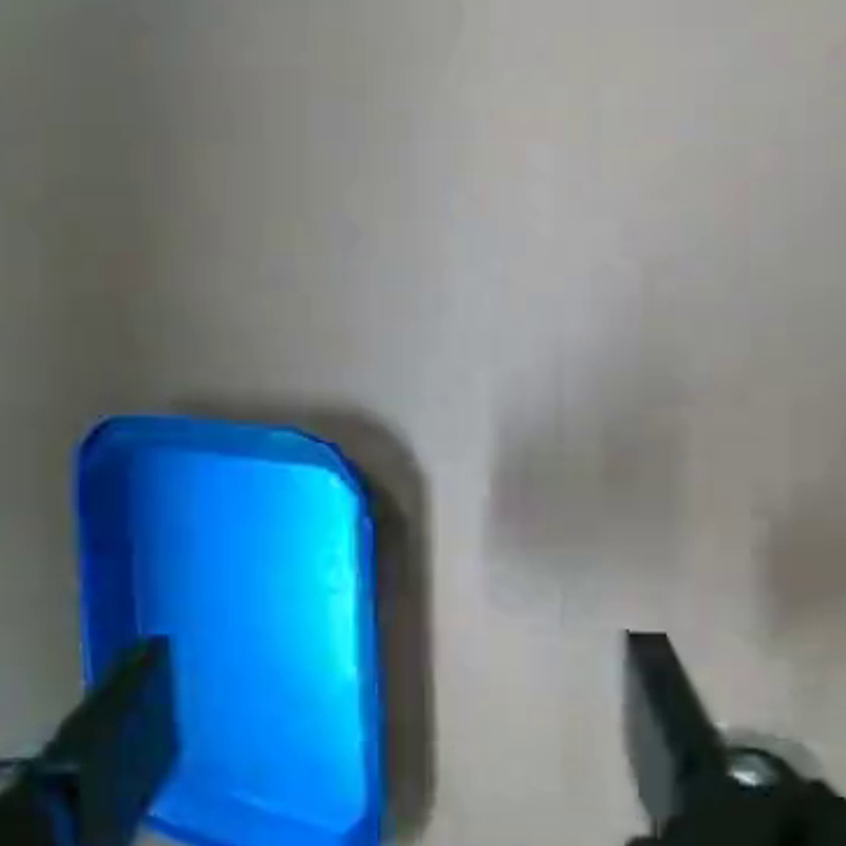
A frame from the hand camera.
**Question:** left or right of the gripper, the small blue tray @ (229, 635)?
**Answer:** left

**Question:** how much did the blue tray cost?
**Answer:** i can't tell its price from a photo.

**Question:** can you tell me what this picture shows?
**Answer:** a blue, shallow tray sits on a plain greyish surface, with two dark gripper fingers reaching in from the bottom corners.

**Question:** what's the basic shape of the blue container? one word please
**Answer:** rectangular

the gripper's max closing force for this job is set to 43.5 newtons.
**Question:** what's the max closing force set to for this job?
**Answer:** it's set to 43.5 newtons.

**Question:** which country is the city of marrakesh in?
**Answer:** marrakesh is in morocco.

